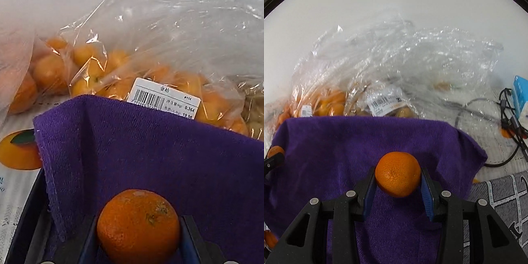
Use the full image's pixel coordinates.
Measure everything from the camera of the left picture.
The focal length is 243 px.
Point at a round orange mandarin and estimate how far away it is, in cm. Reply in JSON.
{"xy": [138, 235], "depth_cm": 9.8}
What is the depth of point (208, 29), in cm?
20.0
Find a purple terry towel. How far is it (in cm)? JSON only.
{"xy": [221, 186], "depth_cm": 17.7}
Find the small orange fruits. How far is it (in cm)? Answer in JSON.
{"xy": [60, 71], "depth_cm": 19.8}
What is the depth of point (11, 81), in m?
0.15
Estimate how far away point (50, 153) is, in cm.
12.9
